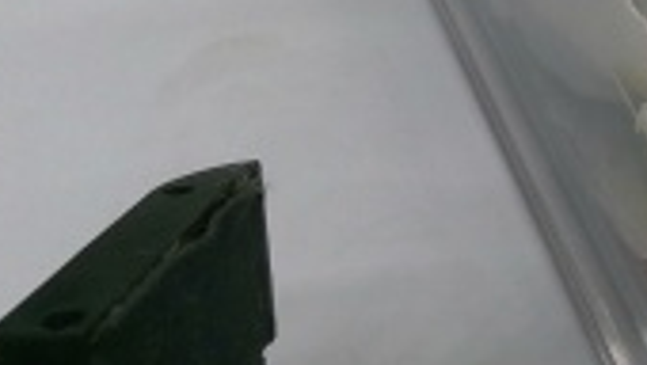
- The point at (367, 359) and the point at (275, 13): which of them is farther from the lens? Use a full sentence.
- Of the point at (367, 359) and the point at (275, 13), the one with the larger depth is the point at (275, 13).
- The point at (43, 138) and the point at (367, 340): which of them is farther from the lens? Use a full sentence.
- Of the point at (43, 138) and the point at (367, 340), the one with the larger depth is the point at (43, 138).
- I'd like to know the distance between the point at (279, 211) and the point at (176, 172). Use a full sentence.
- The direct distance between the point at (279, 211) and the point at (176, 172) works out to 23 mm.
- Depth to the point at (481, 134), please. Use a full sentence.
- The depth of the point at (481, 134) is 176 mm.
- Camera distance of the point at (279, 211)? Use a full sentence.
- Along the camera's viewing axis, the point at (279, 211) is 166 mm out.
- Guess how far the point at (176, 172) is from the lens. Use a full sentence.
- Relative to the camera, the point at (176, 172) sits at a depth of 173 mm.
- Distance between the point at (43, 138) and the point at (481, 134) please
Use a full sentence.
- The actual distance between the point at (43, 138) and the point at (481, 134) is close to 88 mm.
